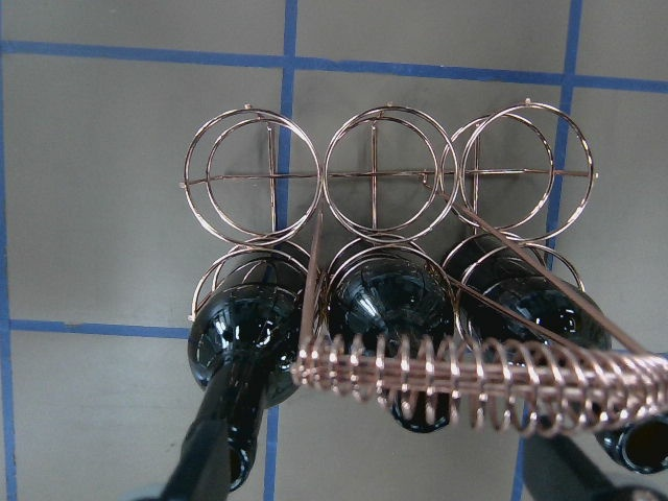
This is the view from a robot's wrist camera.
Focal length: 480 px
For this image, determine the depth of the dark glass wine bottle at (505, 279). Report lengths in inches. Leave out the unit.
11.5
